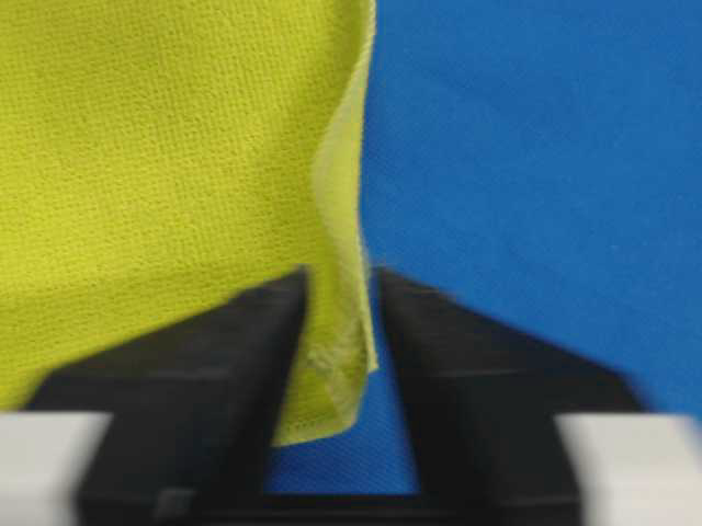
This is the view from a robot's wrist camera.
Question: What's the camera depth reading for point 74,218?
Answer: 180mm

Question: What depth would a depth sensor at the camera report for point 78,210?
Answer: 181mm

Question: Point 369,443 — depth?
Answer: 188mm

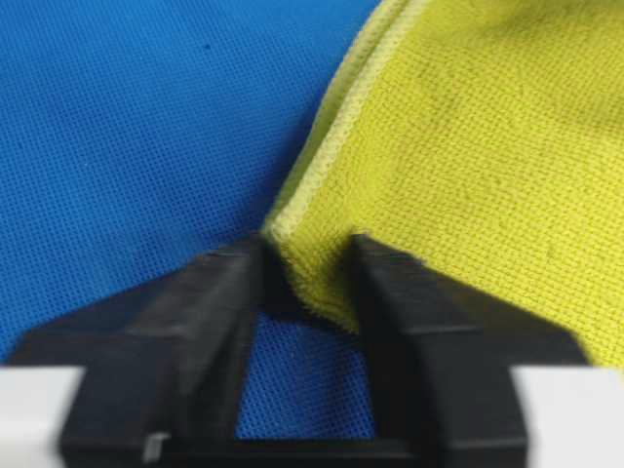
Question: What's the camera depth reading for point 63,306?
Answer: 145mm

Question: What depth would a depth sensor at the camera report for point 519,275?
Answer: 154mm

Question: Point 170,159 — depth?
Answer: 148mm

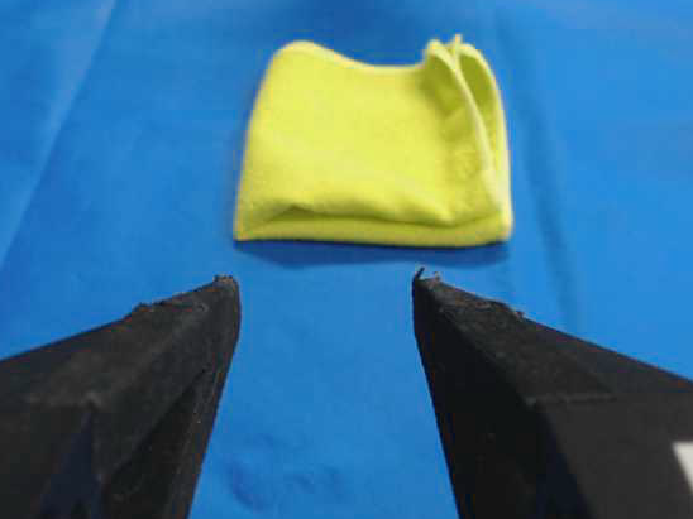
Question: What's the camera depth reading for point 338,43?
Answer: 542mm

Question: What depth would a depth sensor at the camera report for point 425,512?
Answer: 318mm

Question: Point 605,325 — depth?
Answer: 374mm

